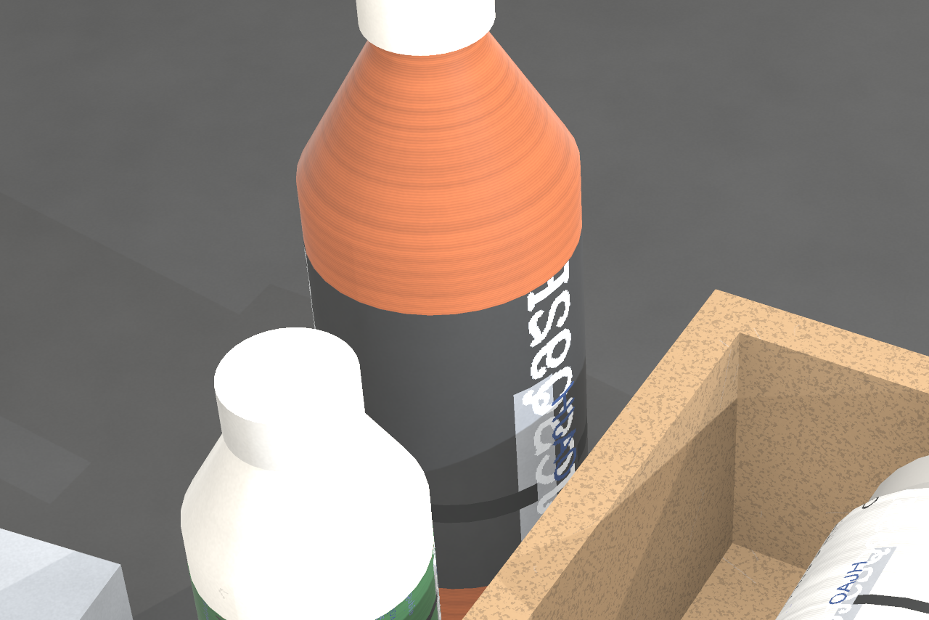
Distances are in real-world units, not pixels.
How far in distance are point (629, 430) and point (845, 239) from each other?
195 mm

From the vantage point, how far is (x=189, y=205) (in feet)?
2.324

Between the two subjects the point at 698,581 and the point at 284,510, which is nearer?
the point at 284,510

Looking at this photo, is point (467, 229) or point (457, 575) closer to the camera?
point (467, 229)

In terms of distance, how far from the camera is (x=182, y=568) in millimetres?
586

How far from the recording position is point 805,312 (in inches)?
25.66

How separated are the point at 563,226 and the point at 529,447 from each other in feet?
0.196

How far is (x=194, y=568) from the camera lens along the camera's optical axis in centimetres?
47.1

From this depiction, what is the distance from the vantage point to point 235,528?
1.506 feet

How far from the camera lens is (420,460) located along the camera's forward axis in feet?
1.725

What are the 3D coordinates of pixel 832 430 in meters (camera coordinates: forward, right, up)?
(0.534, 0.088, -0.029)

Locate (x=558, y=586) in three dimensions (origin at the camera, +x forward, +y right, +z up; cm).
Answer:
(47.4, 2.0, -5.9)

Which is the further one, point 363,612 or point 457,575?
point 457,575

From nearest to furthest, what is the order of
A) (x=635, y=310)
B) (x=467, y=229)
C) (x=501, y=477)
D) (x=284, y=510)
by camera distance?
1. (x=284, y=510)
2. (x=467, y=229)
3. (x=501, y=477)
4. (x=635, y=310)

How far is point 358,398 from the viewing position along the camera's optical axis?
45.4 cm

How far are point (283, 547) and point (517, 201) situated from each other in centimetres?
9.3

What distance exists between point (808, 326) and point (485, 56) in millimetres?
109

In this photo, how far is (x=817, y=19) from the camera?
2.532 feet

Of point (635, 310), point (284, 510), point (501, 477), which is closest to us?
point (284, 510)

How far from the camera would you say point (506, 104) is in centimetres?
48.7

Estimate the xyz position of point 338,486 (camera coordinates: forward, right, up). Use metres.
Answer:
(0.456, -0.026, -0.036)

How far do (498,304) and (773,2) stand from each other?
0.320 meters

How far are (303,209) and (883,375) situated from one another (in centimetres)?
14.0
